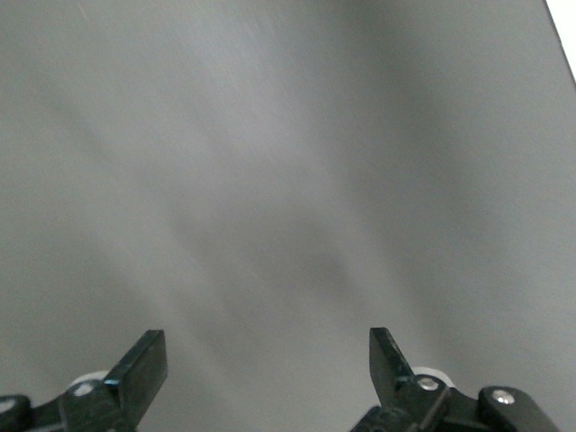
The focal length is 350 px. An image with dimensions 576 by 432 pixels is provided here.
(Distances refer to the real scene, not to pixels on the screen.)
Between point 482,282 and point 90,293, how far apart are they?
344 millimetres

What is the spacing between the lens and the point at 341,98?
0.27m

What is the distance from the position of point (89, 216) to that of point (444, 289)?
0.31m

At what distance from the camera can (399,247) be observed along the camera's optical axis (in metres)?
0.30

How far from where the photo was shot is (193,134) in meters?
0.27

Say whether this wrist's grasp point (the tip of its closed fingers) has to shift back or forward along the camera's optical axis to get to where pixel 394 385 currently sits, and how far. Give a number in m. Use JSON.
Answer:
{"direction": "back", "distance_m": 0.050}

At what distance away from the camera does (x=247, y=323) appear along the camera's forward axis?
0.31 m

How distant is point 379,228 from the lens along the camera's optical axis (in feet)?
0.96

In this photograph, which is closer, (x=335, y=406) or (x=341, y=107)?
(x=341, y=107)

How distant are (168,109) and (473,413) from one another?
260 millimetres

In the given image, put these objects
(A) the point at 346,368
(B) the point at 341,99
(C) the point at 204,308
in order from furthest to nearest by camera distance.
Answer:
(A) the point at 346,368 → (C) the point at 204,308 → (B) the point at 341,99

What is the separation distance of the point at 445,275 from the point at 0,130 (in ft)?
1.24

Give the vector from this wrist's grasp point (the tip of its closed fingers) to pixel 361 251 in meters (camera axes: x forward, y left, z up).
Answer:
(0.134, -0.071, 0.035)

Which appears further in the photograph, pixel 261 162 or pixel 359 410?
pixel 359 410

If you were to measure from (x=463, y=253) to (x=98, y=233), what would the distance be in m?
0.31

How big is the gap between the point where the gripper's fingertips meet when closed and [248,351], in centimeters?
16.6

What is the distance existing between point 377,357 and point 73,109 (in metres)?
0.27

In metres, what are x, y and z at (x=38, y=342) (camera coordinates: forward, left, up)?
(0.307, 0.224, -0.109)

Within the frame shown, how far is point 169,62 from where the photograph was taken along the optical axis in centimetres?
25.6

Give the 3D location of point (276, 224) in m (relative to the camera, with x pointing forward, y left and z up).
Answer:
(0.289, 0.012, -0.004)

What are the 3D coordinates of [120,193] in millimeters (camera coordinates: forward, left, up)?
(278, 137, 21)

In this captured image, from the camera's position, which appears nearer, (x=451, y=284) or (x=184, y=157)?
(x=184, y=157)

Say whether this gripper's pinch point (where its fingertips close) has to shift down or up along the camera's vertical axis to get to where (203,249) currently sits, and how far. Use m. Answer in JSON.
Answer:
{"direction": "up", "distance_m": 0.037}

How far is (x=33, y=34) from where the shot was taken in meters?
0.25

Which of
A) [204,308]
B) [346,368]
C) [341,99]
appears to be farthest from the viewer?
[346,368]

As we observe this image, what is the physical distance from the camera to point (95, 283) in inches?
11.63

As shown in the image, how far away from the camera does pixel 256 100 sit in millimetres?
265
